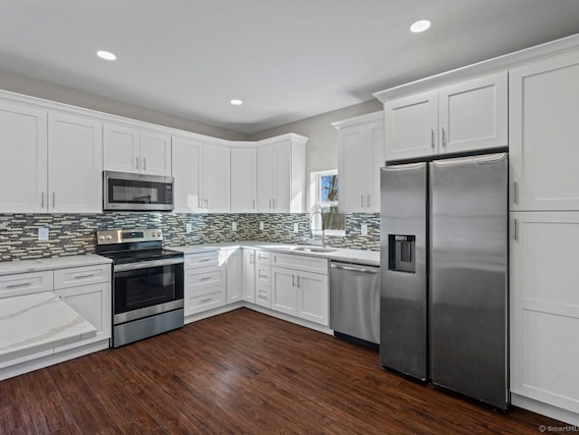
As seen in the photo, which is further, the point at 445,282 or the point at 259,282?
the point at 259,282

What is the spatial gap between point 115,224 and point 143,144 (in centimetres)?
102

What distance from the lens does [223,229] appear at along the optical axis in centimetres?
500

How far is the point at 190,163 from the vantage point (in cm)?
416

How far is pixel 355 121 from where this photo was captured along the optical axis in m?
3.39

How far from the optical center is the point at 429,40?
239 cm

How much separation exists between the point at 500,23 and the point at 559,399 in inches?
103

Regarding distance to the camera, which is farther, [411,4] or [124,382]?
[124,382]

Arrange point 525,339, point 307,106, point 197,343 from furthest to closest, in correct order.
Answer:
point 307,106, point 197,343, point 525,339

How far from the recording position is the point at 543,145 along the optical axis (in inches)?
78.5

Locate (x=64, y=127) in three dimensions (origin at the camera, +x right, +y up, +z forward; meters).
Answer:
(-2.22, 0.89, 3.13)

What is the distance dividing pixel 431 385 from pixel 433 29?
2760mm

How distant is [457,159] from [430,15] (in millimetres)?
1013

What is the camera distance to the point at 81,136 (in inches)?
127

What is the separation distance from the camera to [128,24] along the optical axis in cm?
228

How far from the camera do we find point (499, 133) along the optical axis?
7.06ft

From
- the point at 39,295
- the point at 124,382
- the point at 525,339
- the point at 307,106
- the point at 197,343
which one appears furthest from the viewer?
the point at 307,106

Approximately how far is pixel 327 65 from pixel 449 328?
2.47 metres

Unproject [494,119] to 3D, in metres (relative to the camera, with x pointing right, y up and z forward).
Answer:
(1.48, 0.70, 2.17)

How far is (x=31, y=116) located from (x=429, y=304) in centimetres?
391

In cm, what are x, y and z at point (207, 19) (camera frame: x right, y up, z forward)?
(-58, 140, 221)

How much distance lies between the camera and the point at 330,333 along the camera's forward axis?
3473 mm

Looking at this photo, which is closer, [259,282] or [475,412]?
[475,412]
